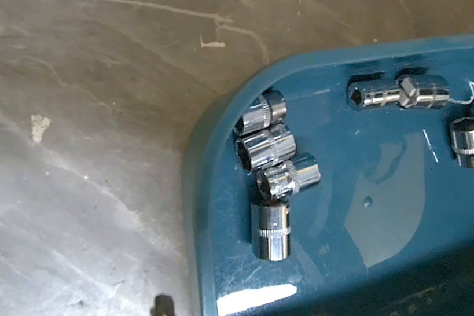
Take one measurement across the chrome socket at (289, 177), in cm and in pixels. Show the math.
True size ≈ 3.2 cm
Opposite edges: (259, 190), (318, 165)
Apparent size = √((318 - 259)² + (190 - 165)²) = 64 px
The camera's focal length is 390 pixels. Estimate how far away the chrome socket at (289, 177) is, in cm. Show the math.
Distance = focal length × true size / apparent size = 390 × 3.2 / 64 = 19.5 cm
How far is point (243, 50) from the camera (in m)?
0.20
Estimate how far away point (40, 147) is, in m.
0.16
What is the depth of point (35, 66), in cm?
15.9
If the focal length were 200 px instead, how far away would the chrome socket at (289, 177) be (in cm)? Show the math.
Distance = focal length × true size / apparent size = 200 × 3.2 / 64 = 10.0 cm
